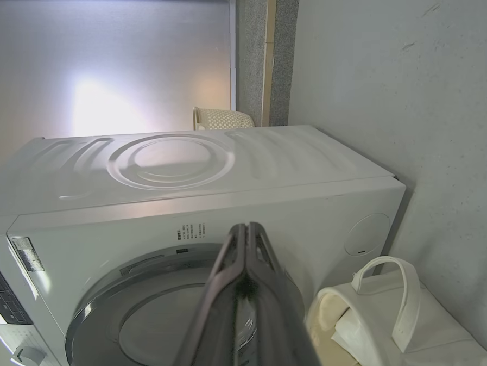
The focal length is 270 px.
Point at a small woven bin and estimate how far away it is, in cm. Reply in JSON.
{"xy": [222, 118], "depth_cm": 113.7}
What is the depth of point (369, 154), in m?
0.695
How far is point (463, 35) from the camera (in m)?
0.440
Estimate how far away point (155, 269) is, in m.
0.450
